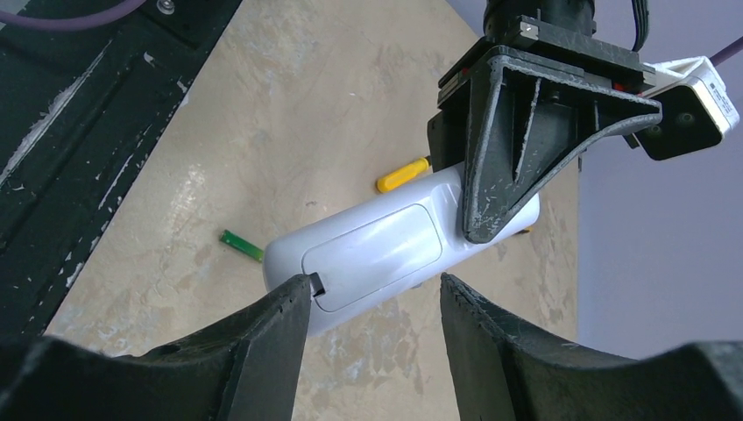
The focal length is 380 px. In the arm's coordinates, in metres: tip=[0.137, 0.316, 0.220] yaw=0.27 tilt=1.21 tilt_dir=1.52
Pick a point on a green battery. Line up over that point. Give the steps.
Green battery: pixel (228, 237)
Spot straight below the gripper: (353, 285)
Offset right in the image ~ 0.005 m (measured parallel to the ground, though from here the point appears left of the landing spot)
Offset up in the image ~ 0.053 m
Image right, in the arm's axes = (cos(yaw), sin(yaw)) = (cos(0.27), sin(0.27)) = (0.964, 0.267)
Image up, in the arm's axes = (-sin(yaw), cos(yaw)) = (-0.267, 0.964)
Move = offset right * image right + offset up * image up = 0.005 * (0.964, 0.267) + 0.053 * (-0.267, 0.964) = (-0.009, 0.052) m
Goal = tip + move = (0.137, 0.316) + (-0.009, 0.052) = (0.128, 0.368) m
Distance to move = sqrt((-0.009)**2 + 0.052**2) = 0.053 m
Lined up already (within 0.02 m)? 0.053 >= 0.02, so no
